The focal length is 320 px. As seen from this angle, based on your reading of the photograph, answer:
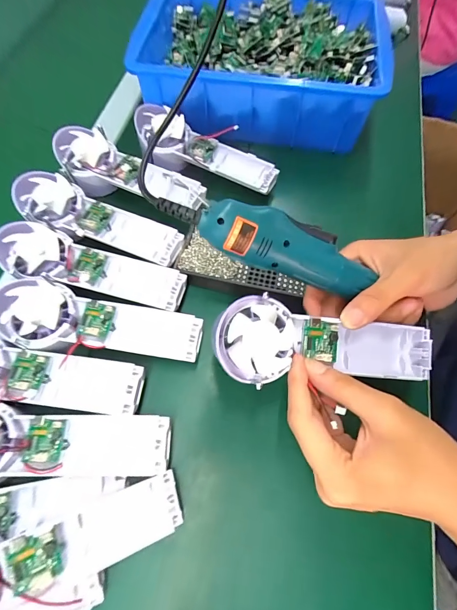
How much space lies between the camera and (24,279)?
28.3cm

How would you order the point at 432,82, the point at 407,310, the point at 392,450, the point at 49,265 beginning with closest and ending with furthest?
the point at 392,450
the point at 407,310
the point at 49,265
the point at 432,82

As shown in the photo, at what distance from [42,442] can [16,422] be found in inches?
1.14

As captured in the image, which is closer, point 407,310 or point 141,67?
point 407,310

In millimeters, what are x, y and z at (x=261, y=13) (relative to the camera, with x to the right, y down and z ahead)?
(42, -377, 407)

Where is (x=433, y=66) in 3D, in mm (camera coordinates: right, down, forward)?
(546, -635, 839)

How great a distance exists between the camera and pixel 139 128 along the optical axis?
362mm

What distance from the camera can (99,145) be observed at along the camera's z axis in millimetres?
359

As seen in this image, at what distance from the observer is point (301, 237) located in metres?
0.24

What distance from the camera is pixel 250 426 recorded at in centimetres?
28.3

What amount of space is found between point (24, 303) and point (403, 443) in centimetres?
30.4

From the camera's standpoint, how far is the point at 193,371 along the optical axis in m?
0.29

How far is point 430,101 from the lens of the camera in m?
0.95

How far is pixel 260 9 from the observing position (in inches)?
15.91

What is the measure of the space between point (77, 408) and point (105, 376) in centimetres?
3.1

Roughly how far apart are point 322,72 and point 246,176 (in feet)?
0.48

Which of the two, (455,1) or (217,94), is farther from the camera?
(455,1)

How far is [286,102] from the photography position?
0.36m

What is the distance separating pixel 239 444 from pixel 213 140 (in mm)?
329

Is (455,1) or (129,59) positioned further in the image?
(455,1)

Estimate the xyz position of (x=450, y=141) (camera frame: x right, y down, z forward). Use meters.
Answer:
(0.621, -0.456, 0.881)

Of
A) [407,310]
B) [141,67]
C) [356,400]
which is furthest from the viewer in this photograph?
[141,67]
